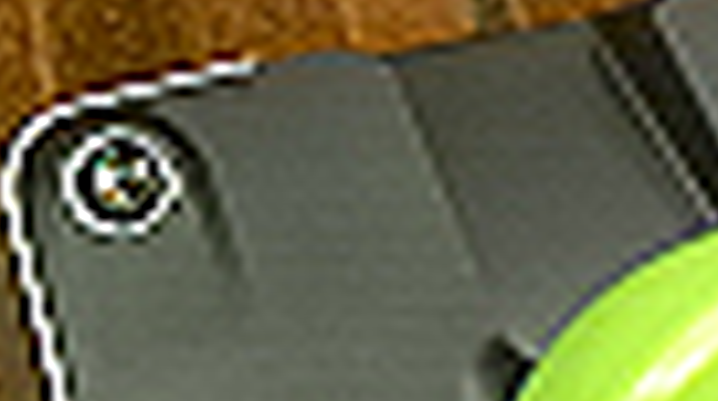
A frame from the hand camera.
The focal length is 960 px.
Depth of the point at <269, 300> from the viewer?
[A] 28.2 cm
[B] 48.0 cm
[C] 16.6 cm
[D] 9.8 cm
B
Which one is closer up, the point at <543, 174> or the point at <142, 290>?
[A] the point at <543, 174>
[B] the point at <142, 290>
B
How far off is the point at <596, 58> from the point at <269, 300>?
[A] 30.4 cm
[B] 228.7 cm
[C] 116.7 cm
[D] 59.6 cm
A
